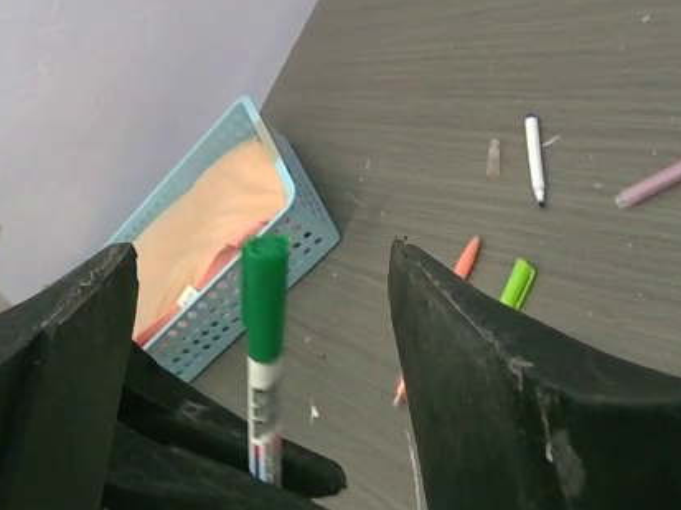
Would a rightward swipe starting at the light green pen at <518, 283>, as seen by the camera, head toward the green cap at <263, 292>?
no
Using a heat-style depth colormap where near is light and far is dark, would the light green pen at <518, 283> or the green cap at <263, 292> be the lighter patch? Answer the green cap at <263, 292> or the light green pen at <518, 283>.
the green cap
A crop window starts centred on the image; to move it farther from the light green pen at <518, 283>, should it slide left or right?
left
